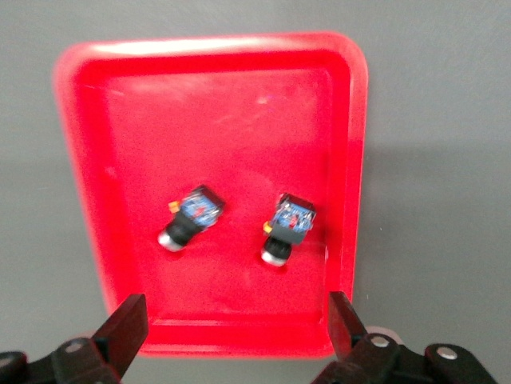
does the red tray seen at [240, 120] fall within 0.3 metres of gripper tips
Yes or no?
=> yes
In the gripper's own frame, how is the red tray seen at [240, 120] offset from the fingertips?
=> 0.007 metres left; 0.123 metres up; 0.149 metres forward
